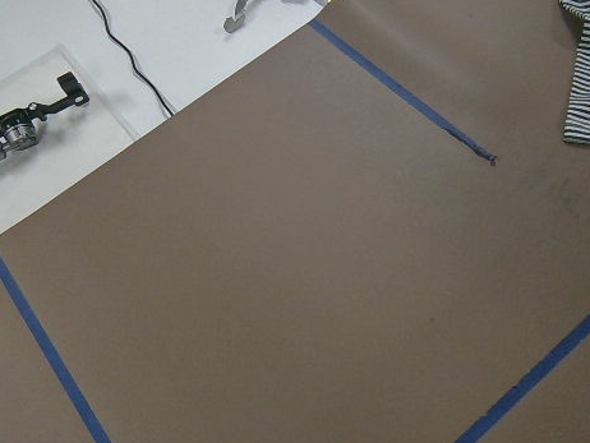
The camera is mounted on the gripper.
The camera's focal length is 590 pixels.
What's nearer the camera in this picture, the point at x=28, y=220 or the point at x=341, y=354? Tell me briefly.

That would be the point at x=341, y=354.

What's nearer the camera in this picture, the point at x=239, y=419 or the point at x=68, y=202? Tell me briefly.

That would be the point at x=239, y=419.

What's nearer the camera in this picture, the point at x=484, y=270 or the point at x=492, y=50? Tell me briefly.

That would be the point at x=484, y=270.

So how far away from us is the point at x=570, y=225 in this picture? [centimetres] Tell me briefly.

50.5 cm, roughly.

